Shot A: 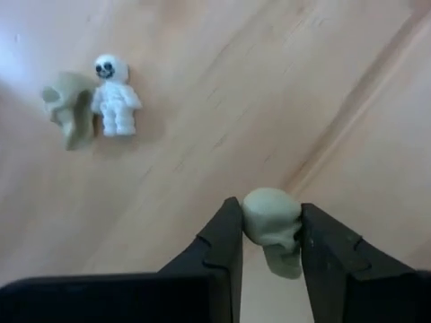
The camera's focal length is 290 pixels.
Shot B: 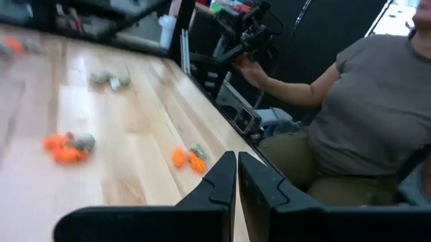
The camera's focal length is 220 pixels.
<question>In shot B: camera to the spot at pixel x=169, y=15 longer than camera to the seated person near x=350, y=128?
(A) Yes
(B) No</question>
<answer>(A)</answer>
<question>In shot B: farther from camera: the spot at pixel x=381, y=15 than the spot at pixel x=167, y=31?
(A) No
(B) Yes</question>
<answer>(B)</answer>
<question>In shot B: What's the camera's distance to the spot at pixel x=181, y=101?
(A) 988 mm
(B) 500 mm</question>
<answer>(B)</answer>
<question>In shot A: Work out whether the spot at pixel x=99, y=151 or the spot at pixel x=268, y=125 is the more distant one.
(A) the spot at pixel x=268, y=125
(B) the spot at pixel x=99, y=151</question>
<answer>(B)</answer>
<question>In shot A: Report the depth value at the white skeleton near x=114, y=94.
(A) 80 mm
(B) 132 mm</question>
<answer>(B)</answer>
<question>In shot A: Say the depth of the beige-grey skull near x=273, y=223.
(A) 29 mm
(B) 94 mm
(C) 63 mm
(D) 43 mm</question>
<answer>(B)</answer>
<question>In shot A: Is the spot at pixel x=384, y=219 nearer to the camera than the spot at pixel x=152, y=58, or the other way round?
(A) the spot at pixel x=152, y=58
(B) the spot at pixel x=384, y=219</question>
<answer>(B)</answer>
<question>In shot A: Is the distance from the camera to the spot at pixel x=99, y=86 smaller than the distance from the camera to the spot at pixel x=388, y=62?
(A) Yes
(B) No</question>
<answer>(B)</answer>
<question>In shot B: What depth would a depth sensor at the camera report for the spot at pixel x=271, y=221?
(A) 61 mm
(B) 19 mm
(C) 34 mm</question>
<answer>(A)</answer>
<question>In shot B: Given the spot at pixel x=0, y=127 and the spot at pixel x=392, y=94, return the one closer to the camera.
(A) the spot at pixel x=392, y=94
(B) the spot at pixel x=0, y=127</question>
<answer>(B)</answer>
